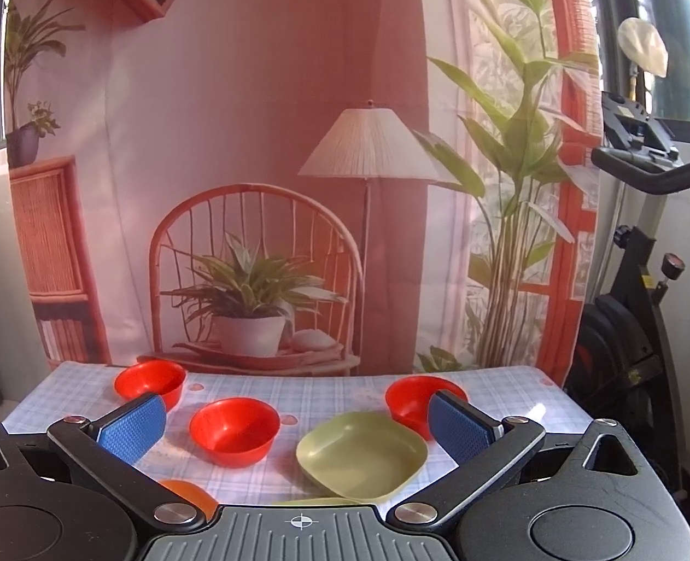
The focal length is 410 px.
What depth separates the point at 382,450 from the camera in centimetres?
50.7

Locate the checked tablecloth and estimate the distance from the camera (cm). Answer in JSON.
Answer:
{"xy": [316, 392], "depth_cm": 65.4}

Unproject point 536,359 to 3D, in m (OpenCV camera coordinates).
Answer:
(0.433, 0.170, 0.833)

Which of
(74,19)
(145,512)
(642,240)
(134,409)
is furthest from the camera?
(642,240)

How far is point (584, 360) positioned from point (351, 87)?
2.769ft

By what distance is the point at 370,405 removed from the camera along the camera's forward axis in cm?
61.8

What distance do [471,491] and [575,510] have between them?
0.020m

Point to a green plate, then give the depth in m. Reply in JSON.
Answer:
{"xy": [362, 455], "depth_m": 0.505}

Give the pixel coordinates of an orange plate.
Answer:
[185, 493]

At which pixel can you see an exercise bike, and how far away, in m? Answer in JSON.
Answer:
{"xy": [644, 299], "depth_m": 0.710}

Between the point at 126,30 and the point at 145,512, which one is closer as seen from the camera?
the point at 145,512

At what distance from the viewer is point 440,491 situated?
0.064m

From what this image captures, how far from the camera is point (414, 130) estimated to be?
2.209 feet

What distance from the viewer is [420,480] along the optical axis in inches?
18.22

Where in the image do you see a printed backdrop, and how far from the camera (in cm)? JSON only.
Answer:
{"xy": [261, 162], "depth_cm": 67.6}

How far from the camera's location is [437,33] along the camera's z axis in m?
0.614

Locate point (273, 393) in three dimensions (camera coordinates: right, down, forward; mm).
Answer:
(-116, 185, 646)

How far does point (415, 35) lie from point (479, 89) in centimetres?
14.8

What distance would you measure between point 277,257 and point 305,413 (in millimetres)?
288

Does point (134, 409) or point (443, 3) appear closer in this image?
point (134, 409)

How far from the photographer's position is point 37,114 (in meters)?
0.599

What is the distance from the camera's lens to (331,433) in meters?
0.524
